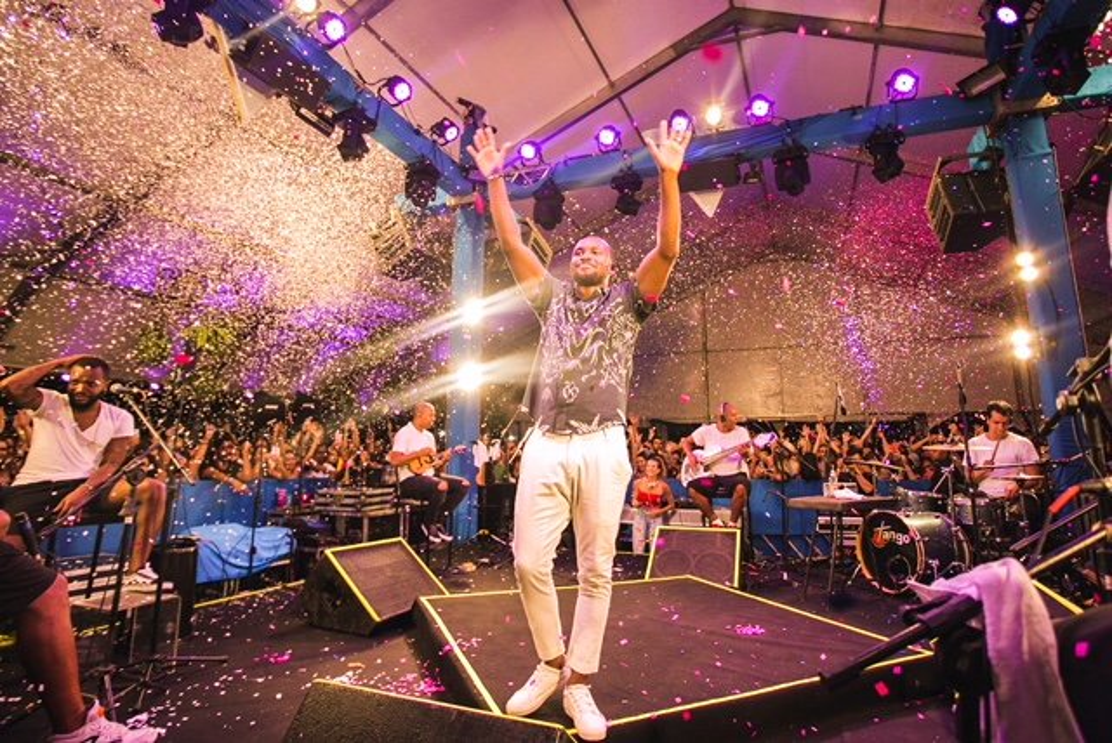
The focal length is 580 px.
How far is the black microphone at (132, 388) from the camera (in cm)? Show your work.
Edge pixels: (109, 388), (150, 390)
Physical span across the view ≈ 25.6 cm
Apparent span = √((150 - 109)² + (390 - 388)²) = 41 px
Distance from the camera = focal length × physical span / apparent span = 580 × 25.6 / 41 = 362.1 cm
